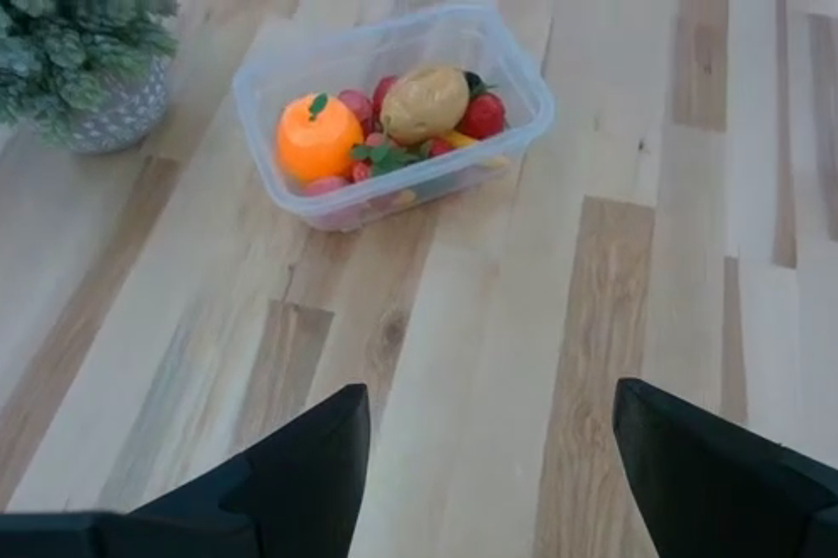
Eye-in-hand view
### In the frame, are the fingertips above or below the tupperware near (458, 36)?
below

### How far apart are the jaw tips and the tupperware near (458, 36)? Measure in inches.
13.5 in

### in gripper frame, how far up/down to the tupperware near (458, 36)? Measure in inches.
up: 4.1 in

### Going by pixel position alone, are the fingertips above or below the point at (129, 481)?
above

